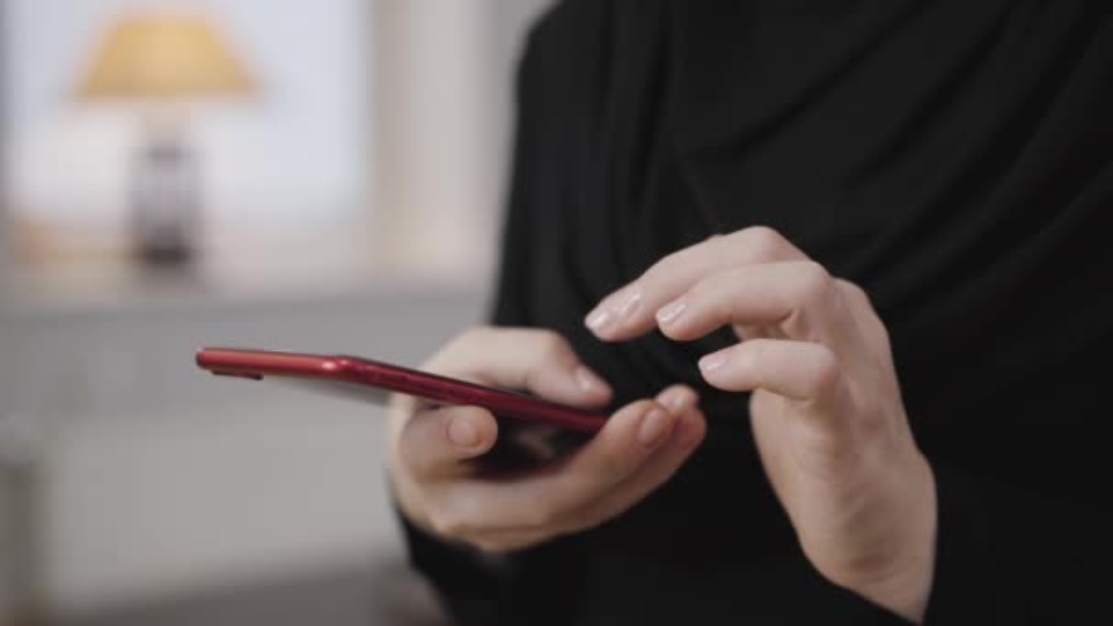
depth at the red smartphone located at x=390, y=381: 638 millimeters
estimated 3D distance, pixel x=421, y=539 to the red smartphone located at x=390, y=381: 183 millimeters
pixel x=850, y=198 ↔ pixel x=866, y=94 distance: 44 millimeters
